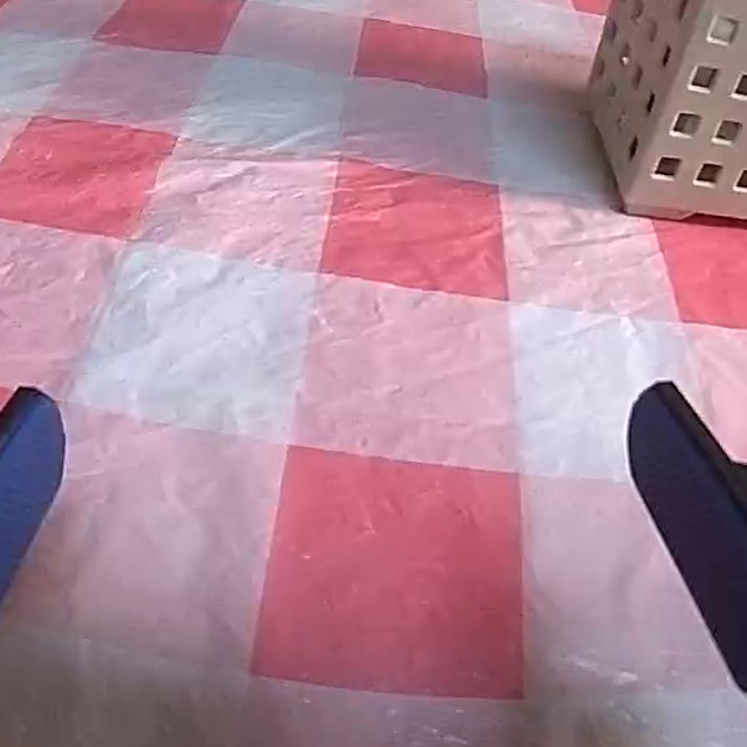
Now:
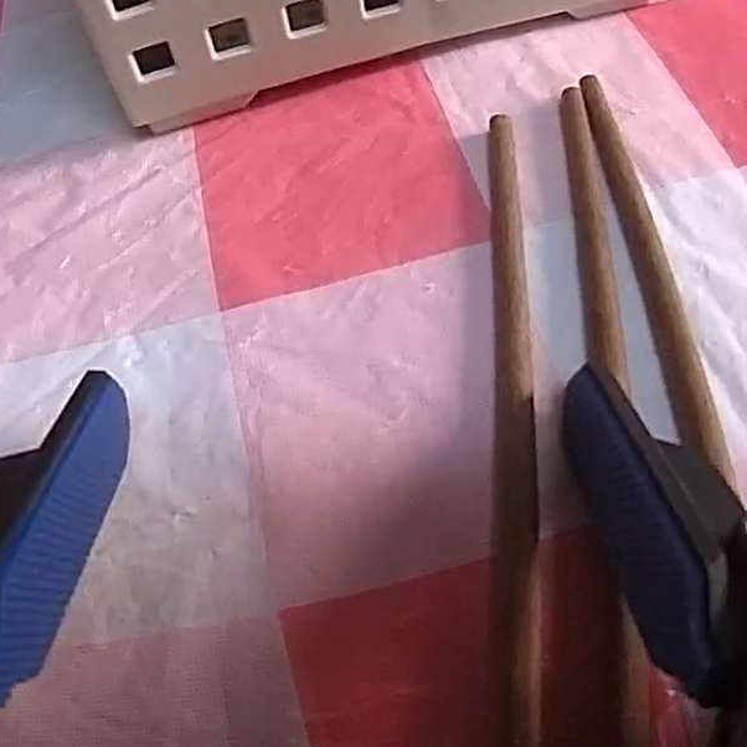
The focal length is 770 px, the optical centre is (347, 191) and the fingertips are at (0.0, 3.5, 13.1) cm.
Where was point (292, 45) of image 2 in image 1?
[731, 193]
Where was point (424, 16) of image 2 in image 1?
out of view
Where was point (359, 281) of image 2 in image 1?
out of view
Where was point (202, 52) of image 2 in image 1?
[691, 176]
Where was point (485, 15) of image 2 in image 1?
out of view
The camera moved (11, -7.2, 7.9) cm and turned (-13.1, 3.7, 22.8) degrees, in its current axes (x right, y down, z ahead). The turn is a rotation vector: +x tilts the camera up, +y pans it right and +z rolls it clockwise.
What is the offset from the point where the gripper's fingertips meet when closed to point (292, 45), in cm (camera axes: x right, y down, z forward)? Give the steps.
Same point in image 1: (731, 193)
Lens distortion: too large to triangulate
Depth by eye: about 16.4 cm
Right of the camera = (x - centre x) * depth / focal length = (292 - 347) * 16.4 / 770 = -1.2 cm
Down from the camera = (y - centre y) * depth / focal length = (45 - 191) * 16.4 / 770 = -3.1 cm
Offset = (right, down, depth) - fingertips = (-1.2, -3.1, 16.4) - (0.0, 3.5, 13.1) = (-1.2, -6.6, 3.3) cm
Between the fingers? no
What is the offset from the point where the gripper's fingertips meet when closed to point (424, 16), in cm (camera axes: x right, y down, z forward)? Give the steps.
Same point in image 1: out of view, so can't triangulate
Depth by eye: about 16.8 cm
Right of the camera = (x - centre x) * depth / focal length = (424 - 347) * 16.8 / 770 = 1.7 cm
Down from the camera = (y - centre y) * depth / focal length = (16 - 191) * 16.8 / 770 = -3.8 cm
Offset = (right, down, depth) - fingertips = (1.7, -3.8, 16.8) - (0.0, 3.5, 13.1) = (1.7, -7.3, 3.7) cm
Between the fingers? no
